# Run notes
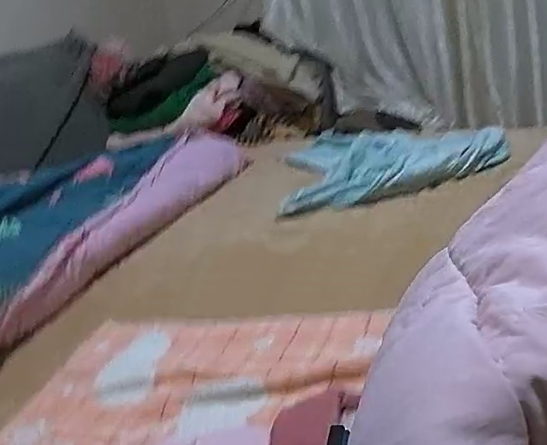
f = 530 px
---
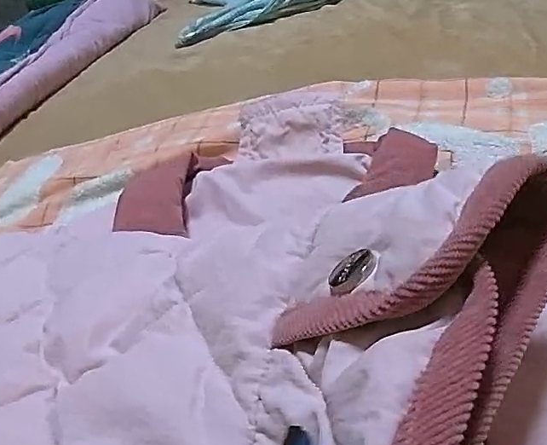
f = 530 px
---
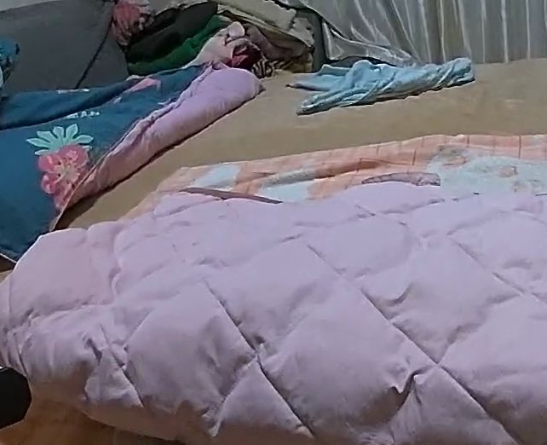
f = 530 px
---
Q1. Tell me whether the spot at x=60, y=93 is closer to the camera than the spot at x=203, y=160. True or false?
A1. False.

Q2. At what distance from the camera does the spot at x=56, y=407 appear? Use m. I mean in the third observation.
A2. I'd say 0.42 m.

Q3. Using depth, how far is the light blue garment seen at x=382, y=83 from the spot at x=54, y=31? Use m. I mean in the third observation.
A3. About 1.46 m, straight-line.

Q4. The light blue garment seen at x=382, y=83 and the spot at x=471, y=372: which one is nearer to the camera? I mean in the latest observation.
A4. That's the spot at x=471, y=372.

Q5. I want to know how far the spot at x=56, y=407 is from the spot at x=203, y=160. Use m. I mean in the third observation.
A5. The distance is about 0.74 m.

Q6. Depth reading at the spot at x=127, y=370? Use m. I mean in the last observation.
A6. Close to 0.31 m.

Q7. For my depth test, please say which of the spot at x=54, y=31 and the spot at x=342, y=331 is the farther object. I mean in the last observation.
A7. the spot at x=54, y=31

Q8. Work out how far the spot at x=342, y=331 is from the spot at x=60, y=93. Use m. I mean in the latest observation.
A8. It's about 1.30 m.

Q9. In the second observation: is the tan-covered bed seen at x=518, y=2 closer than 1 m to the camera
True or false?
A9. True.

